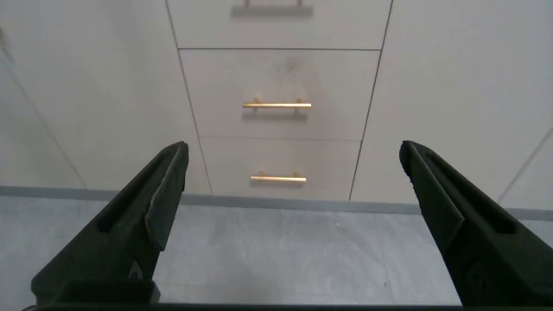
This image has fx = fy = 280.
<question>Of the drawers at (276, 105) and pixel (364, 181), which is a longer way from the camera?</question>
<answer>Pixel (364, 181) is the more distant one.</answer>
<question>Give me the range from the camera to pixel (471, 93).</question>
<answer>Looks like 65.4 centimeters.</answer>
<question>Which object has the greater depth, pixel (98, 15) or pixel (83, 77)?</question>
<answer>The more distant is pixel (83, 77).</answer>
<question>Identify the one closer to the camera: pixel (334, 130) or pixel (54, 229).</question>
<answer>The closer one is pixel (334, 130).</answer>
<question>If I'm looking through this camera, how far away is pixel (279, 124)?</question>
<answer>About 73.1 centimeters from the camera.</answer>
